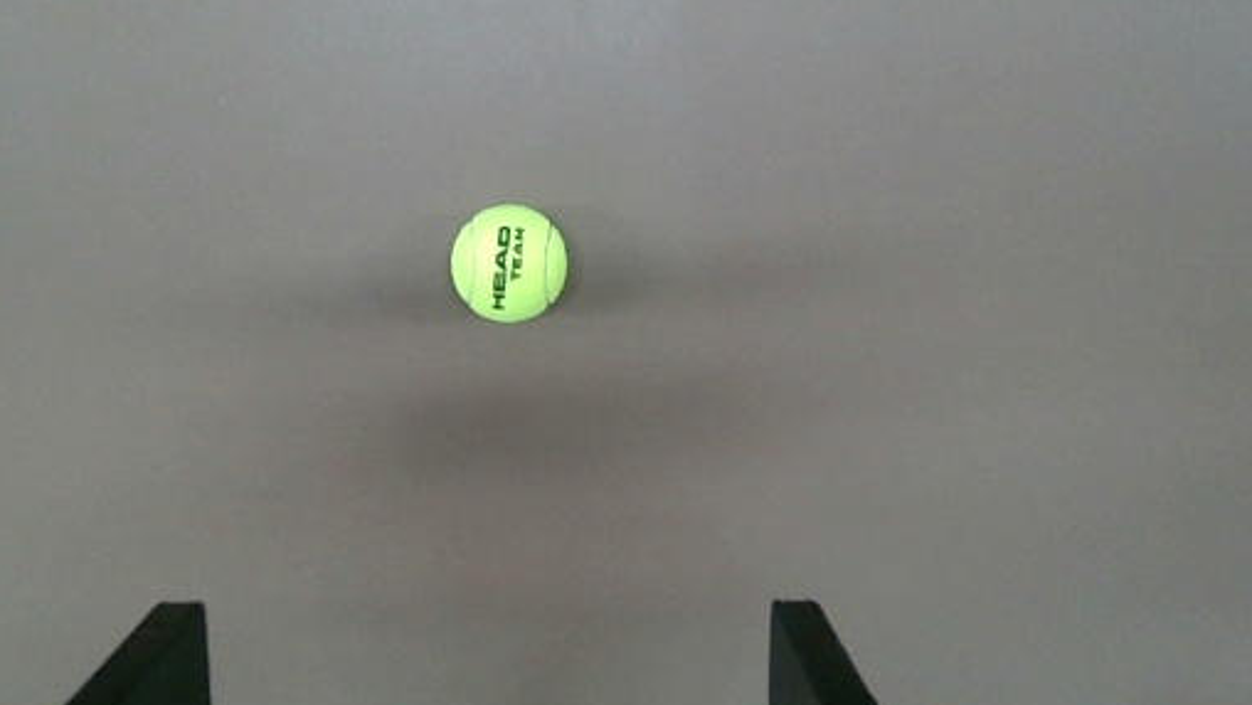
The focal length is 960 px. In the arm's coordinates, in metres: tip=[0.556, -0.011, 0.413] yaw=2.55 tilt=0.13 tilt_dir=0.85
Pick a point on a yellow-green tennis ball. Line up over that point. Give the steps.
Yellow-green tennis ball: pixel (508, 255)
Going straight down, the gripper lands at: (544, 225)
Offset right in the image ≈ -0.019 m
Offset up in the image ≈ -0.013 m
Image right, in the arm's axes = (cos(yaw), sin(yaw)) = (cos(2.55), sin(2.55)) = (-0.830, 0.558)
Image up, in the arm's axes = (-sin(yaw), cos(yaw)) = (-0.558, -0.830)
Move = offset right * image right + offset up * image up = -0.019 * (-0.830, 0.558) + (-0.013) * (-0.558, -0.830) = (0.023, 0.000) m
Goal = tip + move = (0.556, -0.011) + (0.023, 0.000) = (0.579, -0.011) m
Length of the move = sqrt(0.023^2 + 0.000^2) = 0.023 m
Already lined up (within 0.02 m)? 0.023 >= 0.02, so no
